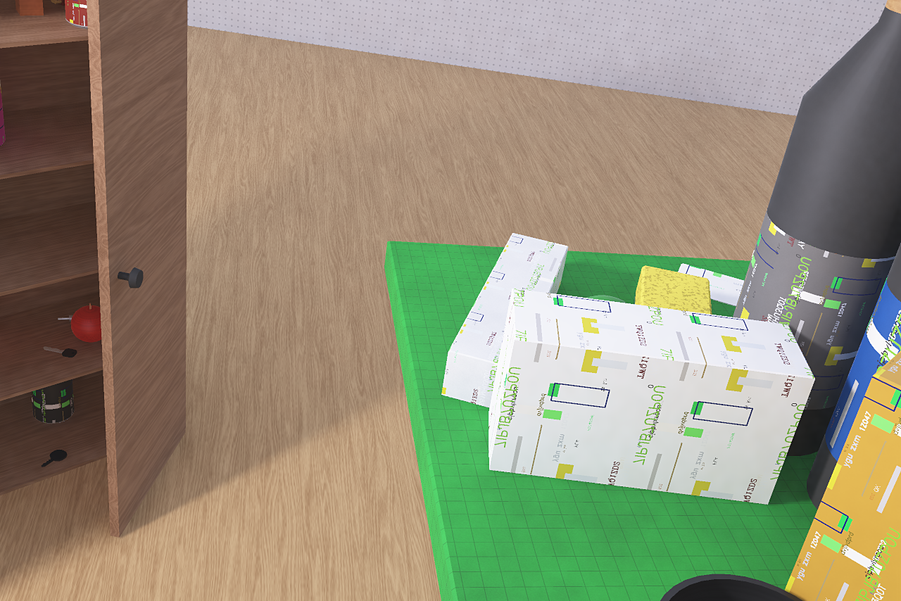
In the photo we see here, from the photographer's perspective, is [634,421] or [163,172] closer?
[634,421]

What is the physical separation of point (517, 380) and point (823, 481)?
0.212 m

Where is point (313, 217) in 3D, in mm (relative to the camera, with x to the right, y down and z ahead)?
(-343, -207, 2553)

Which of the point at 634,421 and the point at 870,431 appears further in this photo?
the point at 634,421

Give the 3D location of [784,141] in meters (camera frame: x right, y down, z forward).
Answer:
(1.168, -0.555, 3.559)

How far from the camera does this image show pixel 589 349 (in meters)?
0.598

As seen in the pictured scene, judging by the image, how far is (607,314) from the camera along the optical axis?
636mm

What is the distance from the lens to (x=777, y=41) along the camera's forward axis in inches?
146.09

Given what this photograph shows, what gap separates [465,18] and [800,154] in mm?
3252

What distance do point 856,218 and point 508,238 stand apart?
1.994 metres

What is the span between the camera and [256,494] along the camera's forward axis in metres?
1.655

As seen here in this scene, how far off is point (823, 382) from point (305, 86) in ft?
9.588

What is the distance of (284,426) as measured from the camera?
1815 millimetres

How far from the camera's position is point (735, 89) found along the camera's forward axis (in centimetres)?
380.5

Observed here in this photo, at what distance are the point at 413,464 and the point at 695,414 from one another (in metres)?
1.193

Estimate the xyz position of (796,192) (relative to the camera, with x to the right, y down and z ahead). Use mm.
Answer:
(214, -67, 631)

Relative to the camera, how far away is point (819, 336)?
653 mm

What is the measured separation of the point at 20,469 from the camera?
1623 millimetres

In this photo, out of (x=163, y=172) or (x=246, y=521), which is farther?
(x=246, y=521)

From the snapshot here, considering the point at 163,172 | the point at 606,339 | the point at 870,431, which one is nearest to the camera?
the point at 870,431

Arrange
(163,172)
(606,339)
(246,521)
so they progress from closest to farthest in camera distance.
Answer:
(606,339)
(163,172)
(246,521)

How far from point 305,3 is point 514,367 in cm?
337.8

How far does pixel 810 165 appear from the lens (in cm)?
61.8
